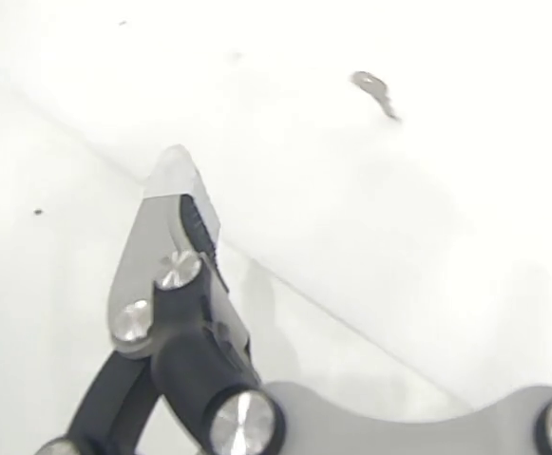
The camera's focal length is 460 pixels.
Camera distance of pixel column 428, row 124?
0.211 m
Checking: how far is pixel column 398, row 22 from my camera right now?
0.227 m
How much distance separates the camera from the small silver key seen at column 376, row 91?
0.218 m
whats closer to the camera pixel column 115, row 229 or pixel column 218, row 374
pixel column 218, row 374
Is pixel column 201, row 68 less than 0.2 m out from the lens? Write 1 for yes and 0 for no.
0
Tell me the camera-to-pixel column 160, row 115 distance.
0.237 m
